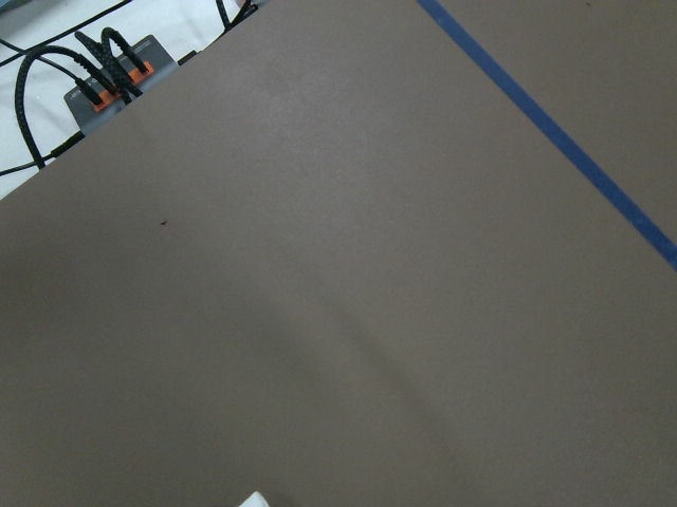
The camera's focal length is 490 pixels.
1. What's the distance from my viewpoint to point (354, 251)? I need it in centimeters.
28.5
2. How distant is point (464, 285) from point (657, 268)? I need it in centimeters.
10.6
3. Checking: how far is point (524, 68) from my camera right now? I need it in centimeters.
30.2
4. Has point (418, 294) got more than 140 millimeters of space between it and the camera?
yes
